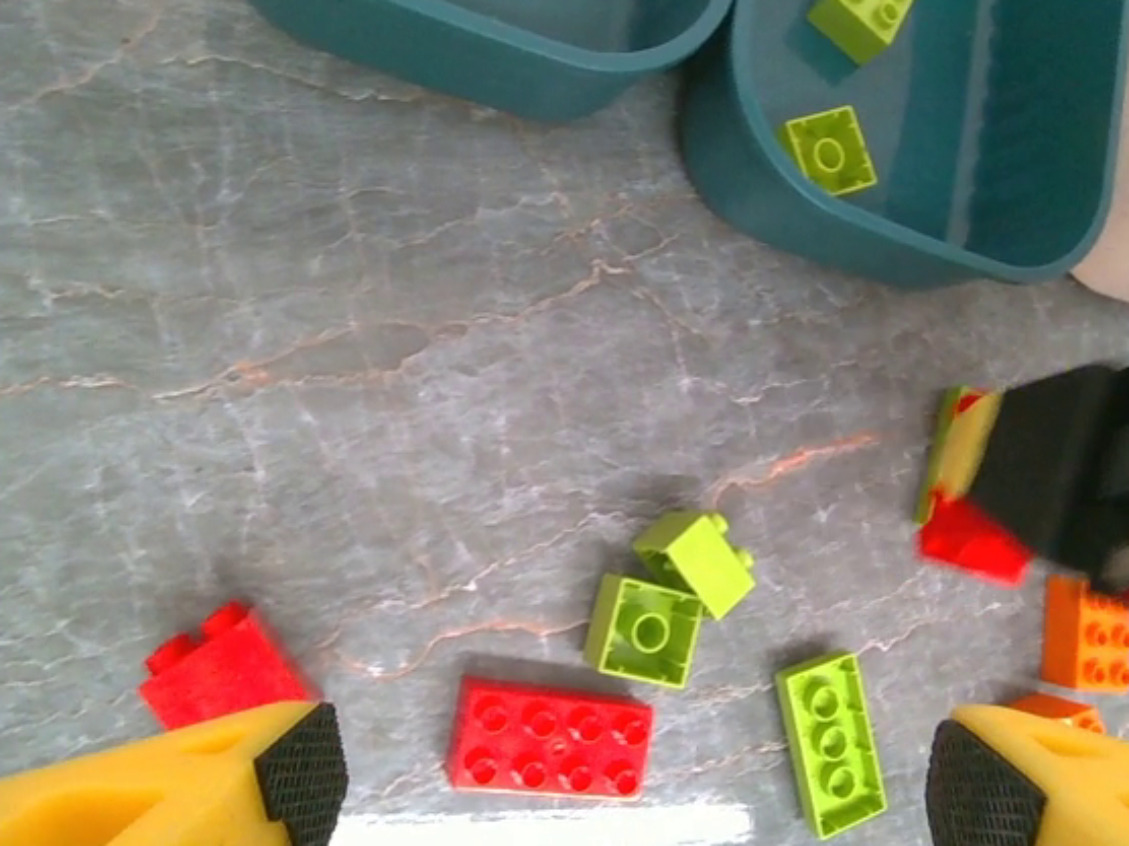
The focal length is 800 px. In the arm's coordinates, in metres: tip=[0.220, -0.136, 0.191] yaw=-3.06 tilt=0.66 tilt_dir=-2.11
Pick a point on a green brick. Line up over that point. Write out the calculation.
Green brick: pixel (642, 636)
Spot straight below the gripper: (415, 590)
Offset right in the picture ≈ 0.073 m
Offset up in the picture ≈ -0.018 m
Picture right, in the arm's axes = (cos(yaw), sin(yaw)) = (cos(-3.06), sin(-3.06)) = (-0.997, -0.082)
Picture up, in the arm's axes = (-sin(yaw), cos(yaw)) = (0.082, -0.997)
Move = offset right · picture right + offset up · picture up = 0.073 · (-0.997, -0.082) + (-0.018) · (0.082, -0.997) = (-0.074, 0.012) m
Target = tip + move = (0.220, -0.136) + (-0.074, 0.012) = (0.146, -0.124) m
Distance to move = √((-0.074)² + 0.012²) = 0.075 m
Lined up already (within 0.02 m)? 0.075 ≥ 0.02, so no
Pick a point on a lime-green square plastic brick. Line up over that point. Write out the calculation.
Lime-green square plastic brick: pixel (823, 696)
Spot straight below the gripper: (415, 590)
Offset right in the picture ≈ 0.152 m
Offset up in the picture ≈ -0.050 m
Picture right, in the arm's axes = (cos(yaw), sin(yaw)) = (cos(-3.06), sin(-3.06)) = (-0.997, -0.082)
Picture up, in the arm's axes = (-sin(yaw), cos(yaw)) = (0.082, -0.997)
Move = offset right · picture right + offset up · picture up = 0.152 · (-0.997, -0.082) + (-0.050) · (0.082, -0.997) = (-0.156, 0.037) m
Target = tip + move = (0.220, -0.136) + (-0.156, 0.037) = (0.064, -0.099) m
Distance to move = √((-0.156)² + 0.037²) = 0.160 m
Lined up already (within 0.02 m)? 0.160 ≥ 0.02, so no
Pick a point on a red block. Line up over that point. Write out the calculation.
Red block: pixel (524, 739)
Spot straight below the gripper: (415, 590)
Offset right in the picture ≈ 0.031 m
Offset up in the picture ≈ -0.048 m
Picture right, in the arm's axes = (cos(yaw), sin(yaw)) = (cos(-3.06), sin(-3.06)) = (-0.997, -0.082)
Picture up, in the arm's axes = (-sin(yaw), cos(yaw)) = (0.082, -0.997)
Move = offset right · picture right + offset up · picture up = 0.031 · (-0.997, -0.082) + (-0.048) · (0.082, -0.997) = (-0.035, 0.045) m
Target = tip + move = (0.220, -0.136) + (-0.035, 0.045) = (0.185, -0.091) m
Distance to move = √((-0.035)² + 0.045²) = 0.057 m
Lined up already (within 0.02 m)? 0.057 ≥ 0.02, so no
